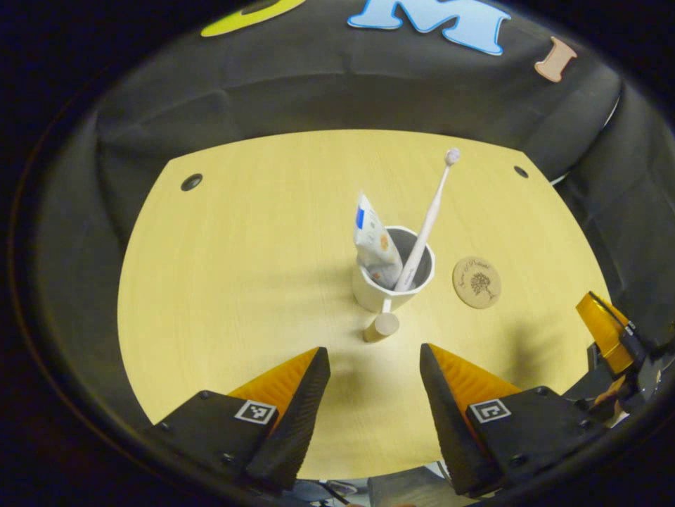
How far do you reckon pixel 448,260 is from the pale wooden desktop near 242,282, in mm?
287

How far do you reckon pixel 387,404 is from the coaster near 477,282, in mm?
231

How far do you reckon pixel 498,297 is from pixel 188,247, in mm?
477

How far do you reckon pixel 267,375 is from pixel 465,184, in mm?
462

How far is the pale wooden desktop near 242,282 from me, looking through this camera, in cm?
26.8

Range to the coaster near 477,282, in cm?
28.2

